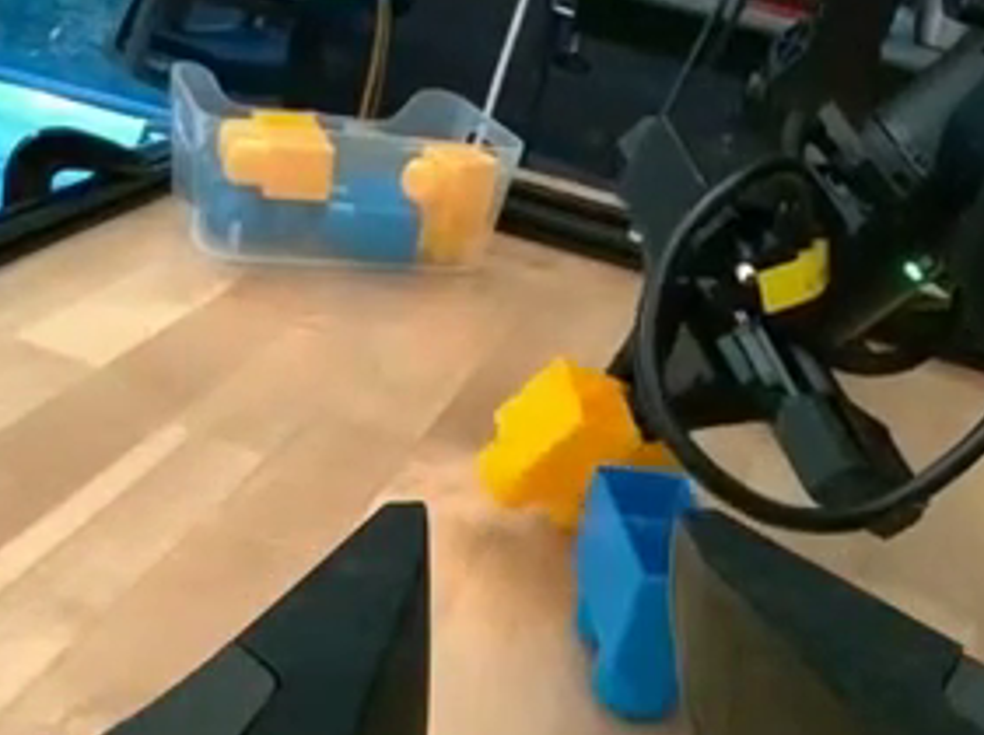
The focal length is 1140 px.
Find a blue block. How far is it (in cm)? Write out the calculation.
Location: (639, 498)
Edge pixels: (618, 711), (640, 470)
Apparent size = sqrt((640 - 618)**2 + (711 - 470)**2) = 242 px
Actual size ~ 7.9 cm
Depth = focal length * actual size / apparent size = 1140 * 7.9 / 242 = 37.2 cm
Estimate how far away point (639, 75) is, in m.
1.182
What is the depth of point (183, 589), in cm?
37.6
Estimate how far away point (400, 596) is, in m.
0.084
